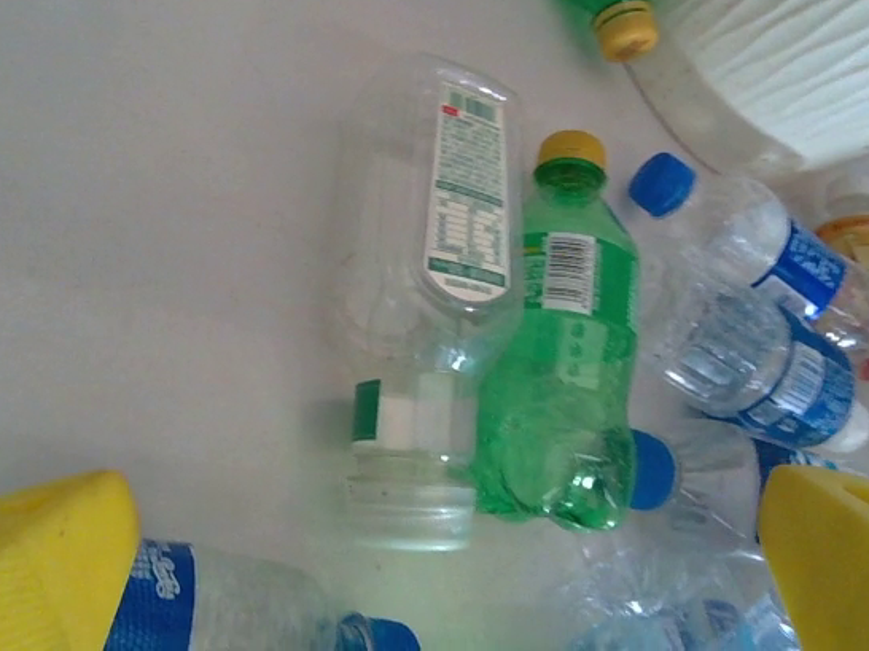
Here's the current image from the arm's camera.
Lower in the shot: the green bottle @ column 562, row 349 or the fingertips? The fingertips are lower in the shot.
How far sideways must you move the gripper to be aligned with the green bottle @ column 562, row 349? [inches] It comes to 1.6 in right.
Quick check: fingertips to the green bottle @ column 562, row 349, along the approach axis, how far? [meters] Around 0.112 m to go.
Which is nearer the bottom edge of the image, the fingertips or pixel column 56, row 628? Pixel column 56, row 628 is closer to the bottom edge than the fingertips.
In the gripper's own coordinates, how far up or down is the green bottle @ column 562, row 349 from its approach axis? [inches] The gripper should go 1.8 in down.
